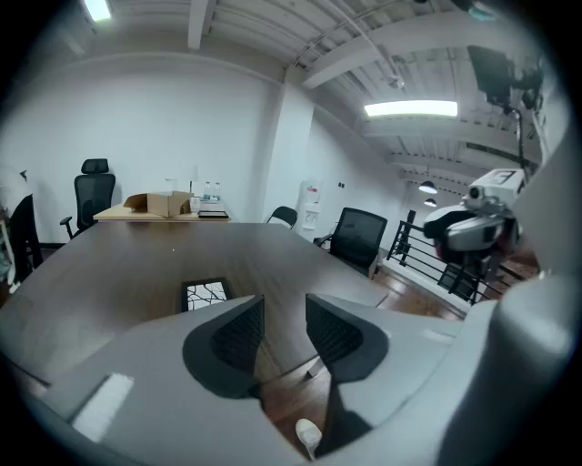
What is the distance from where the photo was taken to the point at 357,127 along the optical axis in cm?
222.8

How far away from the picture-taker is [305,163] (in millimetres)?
1979

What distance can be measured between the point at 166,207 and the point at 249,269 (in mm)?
644

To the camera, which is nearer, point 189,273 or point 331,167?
point 189,273

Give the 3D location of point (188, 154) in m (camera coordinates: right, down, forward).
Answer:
(-1.064, -0.804, 1.118)

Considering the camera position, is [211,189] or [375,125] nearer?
[211,189]

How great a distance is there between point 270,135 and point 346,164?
5.464 feet

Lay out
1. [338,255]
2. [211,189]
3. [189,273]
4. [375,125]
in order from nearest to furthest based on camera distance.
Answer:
[189,273] < [211,189] < [338,255] < [375,125]

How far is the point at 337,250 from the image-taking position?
1.198m

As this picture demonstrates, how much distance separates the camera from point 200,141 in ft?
3.739

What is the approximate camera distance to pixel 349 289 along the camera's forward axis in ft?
1.198

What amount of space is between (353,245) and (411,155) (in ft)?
12.919

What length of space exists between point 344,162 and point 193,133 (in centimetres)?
245.4

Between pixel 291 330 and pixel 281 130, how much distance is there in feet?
6.061

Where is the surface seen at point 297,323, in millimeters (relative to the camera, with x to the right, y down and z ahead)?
(12, 173, 231)

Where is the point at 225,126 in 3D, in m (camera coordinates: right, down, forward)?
(-0.736, -1.165, 1.221)

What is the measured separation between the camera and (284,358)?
0.522 feet

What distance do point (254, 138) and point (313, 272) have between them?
1709 mm

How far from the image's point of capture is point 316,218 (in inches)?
82.87

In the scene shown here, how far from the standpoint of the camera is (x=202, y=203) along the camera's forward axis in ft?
2.767

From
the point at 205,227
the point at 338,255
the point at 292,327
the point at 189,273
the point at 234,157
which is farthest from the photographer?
the point at 234,157

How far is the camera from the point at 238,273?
0.341m

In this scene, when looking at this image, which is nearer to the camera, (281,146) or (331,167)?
(281,146)
